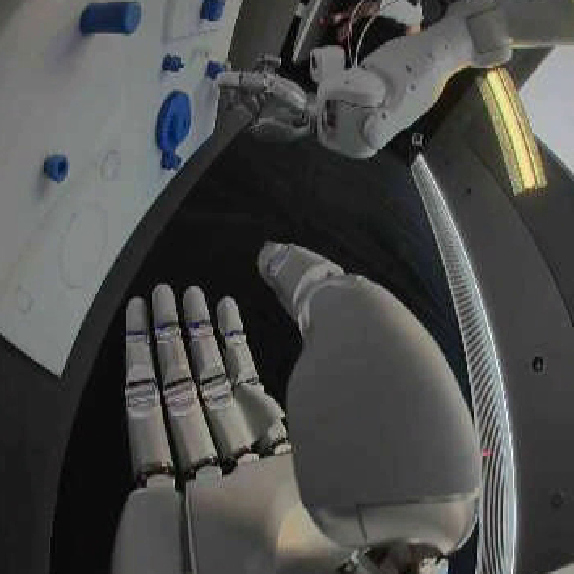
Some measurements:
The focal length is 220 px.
point (201, 141)/point (126, 125) farther from lens:
point (201, 141)
range to point (154, 194):
0.254 m
point (139, 126) depth value:
0.170 m
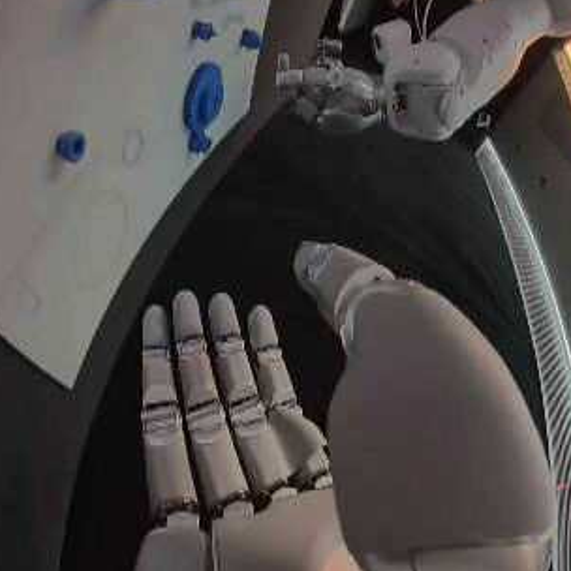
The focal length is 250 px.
point (534, 188)/point (132, 201) farther from lens:
point (534, 188)
range to point (126, 198):
0.199 m
point (228, 104) depth value:
0.319 m
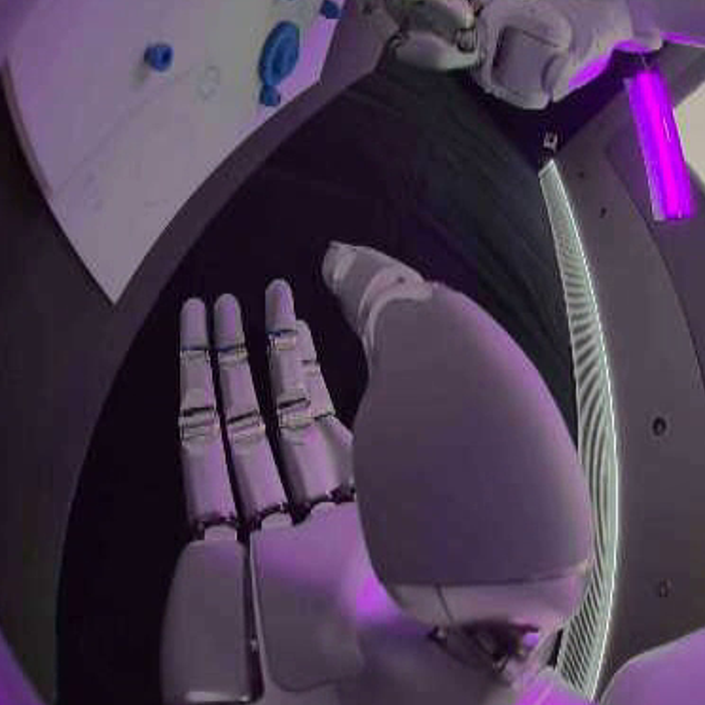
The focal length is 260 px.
point (241, 152)/point (577, 387) farther from lens:
point (577, 387)
range to point (304, 110):
0.376 m
point (552, 131) depth value:
2.051 m
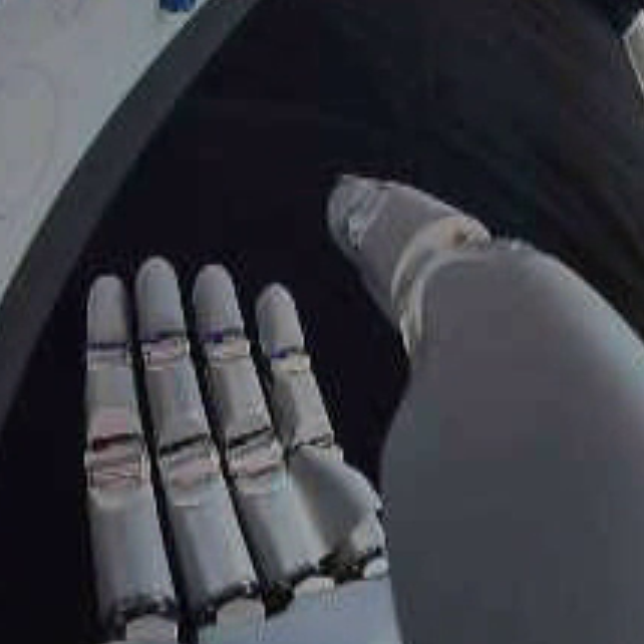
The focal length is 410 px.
point (115, 127)/point (91, 4) farther from lens:
point (115, 127)
range to point (203, 43):
0.362 m
point (55, 148) depth value:
0.205 m
